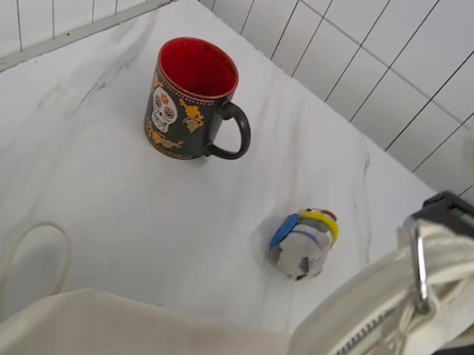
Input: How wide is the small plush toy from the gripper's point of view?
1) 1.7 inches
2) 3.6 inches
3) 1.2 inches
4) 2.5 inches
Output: 4)
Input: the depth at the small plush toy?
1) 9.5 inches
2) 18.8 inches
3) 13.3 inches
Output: 2)
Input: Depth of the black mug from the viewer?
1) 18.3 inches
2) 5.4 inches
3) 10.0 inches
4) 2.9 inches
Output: 1)
